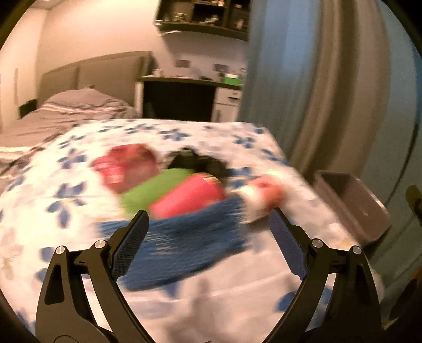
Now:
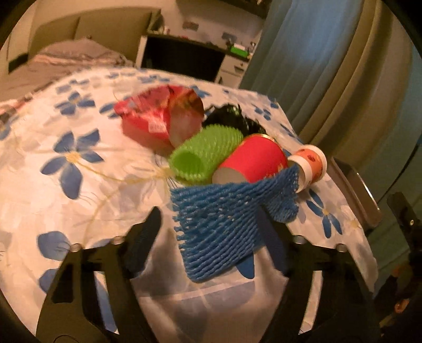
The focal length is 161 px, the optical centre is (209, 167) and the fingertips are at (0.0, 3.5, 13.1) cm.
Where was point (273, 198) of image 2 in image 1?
[197, 233]
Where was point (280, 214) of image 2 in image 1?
[208, 249]
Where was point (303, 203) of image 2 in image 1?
[266, 231]
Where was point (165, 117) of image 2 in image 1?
[122, 171]
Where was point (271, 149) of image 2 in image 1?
[201, 187]
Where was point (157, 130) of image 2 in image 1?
[116, 181]
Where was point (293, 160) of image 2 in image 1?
[239, 191]
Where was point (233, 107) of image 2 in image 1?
[187, 149]
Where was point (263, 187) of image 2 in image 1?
[175, 224]
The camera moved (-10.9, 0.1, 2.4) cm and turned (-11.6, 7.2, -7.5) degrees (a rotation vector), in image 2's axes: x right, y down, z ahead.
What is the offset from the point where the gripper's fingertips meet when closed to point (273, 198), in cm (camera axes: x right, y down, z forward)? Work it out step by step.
Match in image 1: (197, 233)
Lens distortion: small
Corrected for the turn = (197, 233) rotated by (11.6, -7.2, 7.5) degrees = (171, 195)
Shift in x = 171 - 273 = -102 px
Pixels from centre = 171 - 209 = -38 px
Depth = (focal length × move right - pixels from centre × move ahead) / shift = (161 × (-10.9) - (-38) × 2.4) / (-102) = (-1754.9 - (-91.2)) / (-102) = -1663.7 / (-102) = 16.3 cm
Right of the camera ≈ 7.0 cm
Down from the camera ≈ 3.3 cm
From the fingertips = (right, down, depth) - fingertips = (7.0, 3.3, 16.3) - (0.0, 3.5, 13.1) = (7.0, -0.2, 3.2) cm
Between the fingers? no
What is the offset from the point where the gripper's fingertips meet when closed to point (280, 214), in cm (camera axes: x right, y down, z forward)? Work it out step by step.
Match in image 1: (208, 249)
Lens distortion: significant, but it mostly cancels in the depth
Corrected for the turn = (208, 249) rotated by (11.6, -7.2, 7.5) degrees = (180, 210)
Shift in x = 180 - 280 = -100 px
Pixels from centre = 180 - 209 = -29 px
Depth = (focal length × move right - pixels from centre × move ahead) / shift = (161 × (-10.9) - (-29) × 2.4) / (-100) = (-1754.9 - (-69.6)) / (-100) = -1685.3 / (-100) = 16.9 cm
Right of the camera ≈ 8.3 cm
Down from the camera ≈ 5.4 cm
From the fingertips = (right, down, depth) - fingertips = (8.3, 5.4, 16.9) - (0.0, 3.5, 13.1) = (8.3, 1.9, 3.8) cm
Between the fingers? no
